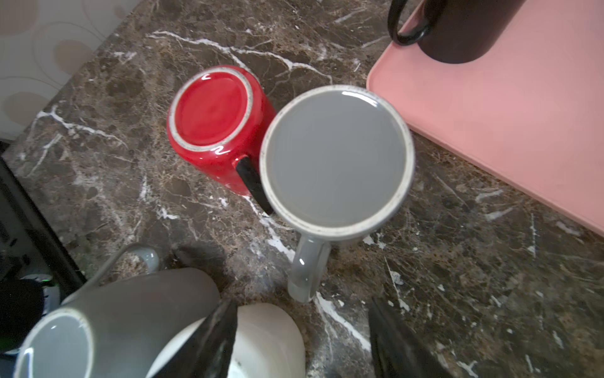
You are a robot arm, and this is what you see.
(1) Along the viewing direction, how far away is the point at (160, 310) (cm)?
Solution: approximately 14.8 cm
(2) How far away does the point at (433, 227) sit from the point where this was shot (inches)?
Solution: approximately 7.5 in
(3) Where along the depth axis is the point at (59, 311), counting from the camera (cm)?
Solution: approximately 12.1 cm
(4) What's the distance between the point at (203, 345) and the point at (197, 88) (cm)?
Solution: approximately 16.8 cm
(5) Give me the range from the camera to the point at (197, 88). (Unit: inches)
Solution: approximately 6.7 in
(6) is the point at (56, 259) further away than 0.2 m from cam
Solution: yes
